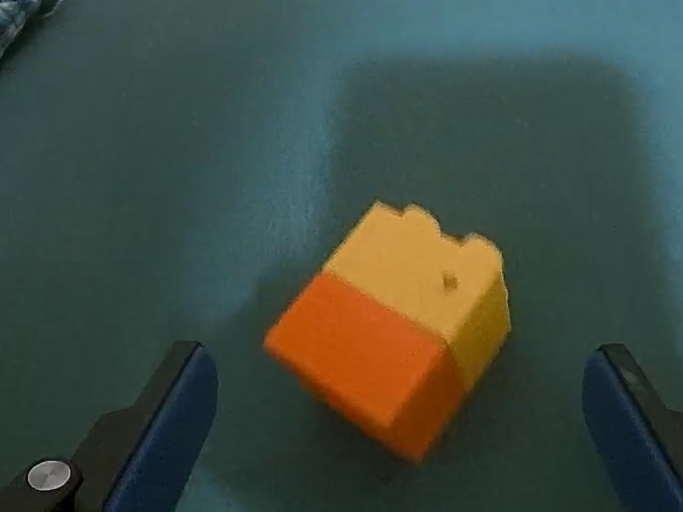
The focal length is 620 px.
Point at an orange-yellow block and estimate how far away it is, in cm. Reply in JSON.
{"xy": [402, 322], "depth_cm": 11.4}
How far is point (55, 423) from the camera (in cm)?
15.1
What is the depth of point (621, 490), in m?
0.089
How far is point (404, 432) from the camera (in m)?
0.110
